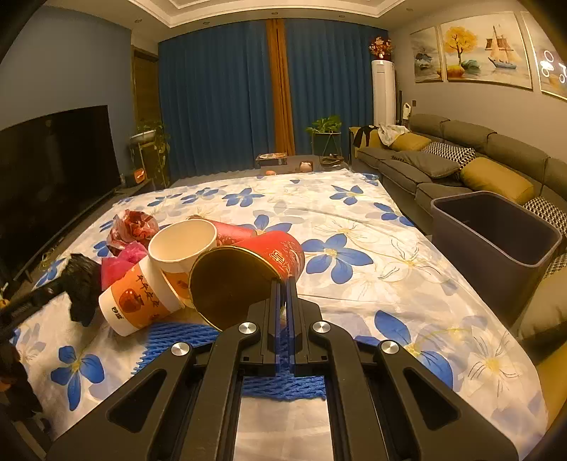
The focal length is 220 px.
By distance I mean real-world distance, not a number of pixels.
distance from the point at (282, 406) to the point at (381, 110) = 3.47 meters
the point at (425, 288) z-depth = 0.22 meters
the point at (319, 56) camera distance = 2.43 meters
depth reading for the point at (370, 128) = 2.41 meters
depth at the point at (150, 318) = 0.18 meters
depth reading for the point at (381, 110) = 2.63 meters
